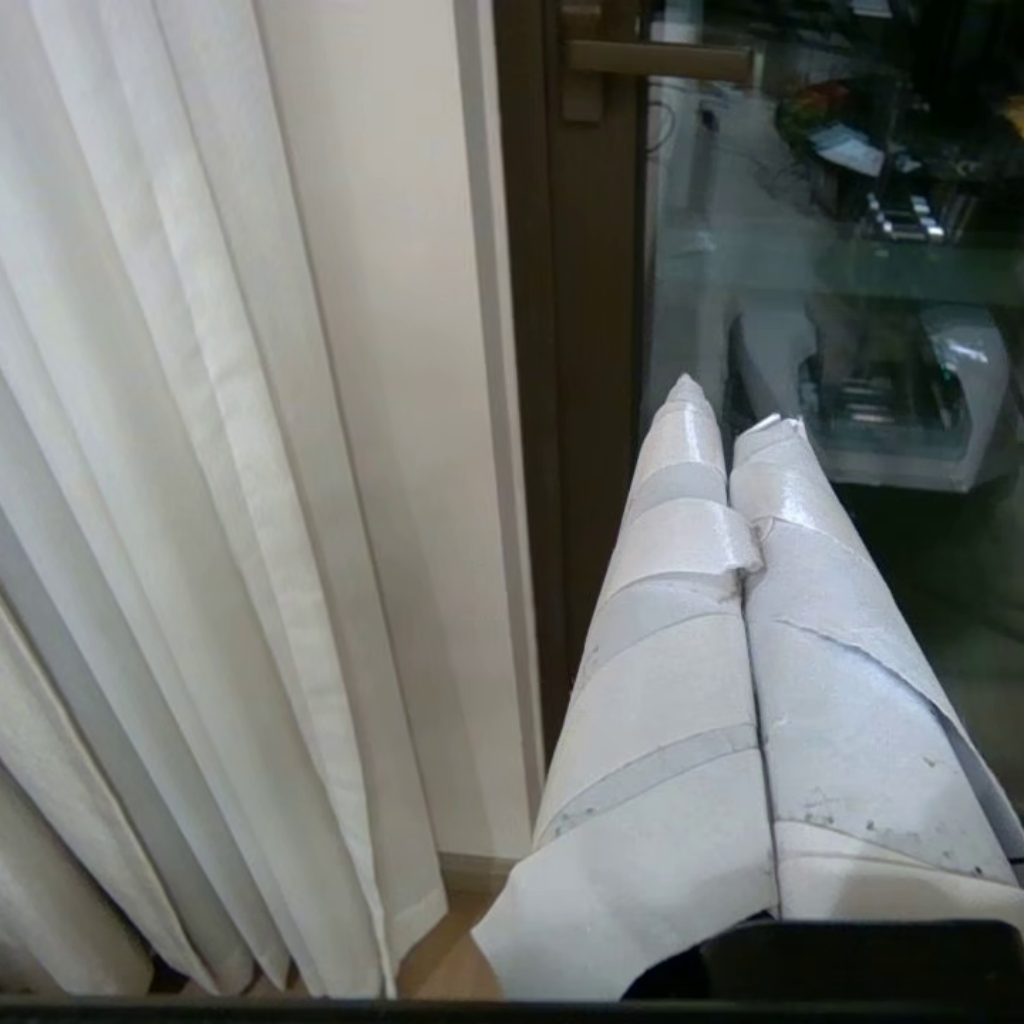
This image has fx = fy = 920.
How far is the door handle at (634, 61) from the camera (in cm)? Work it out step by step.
Actual size: about 11.8 cm
Endpoints: (562, 61), (753, 61)
Size in the image = 753 - 562 = 191 px
Distance from the camera = focal length * actual size / size in the image = 920 * 11.8 / 191 = 56.8 cm
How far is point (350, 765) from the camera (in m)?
0.802
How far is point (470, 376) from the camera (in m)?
0.692
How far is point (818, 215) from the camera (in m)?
0.699
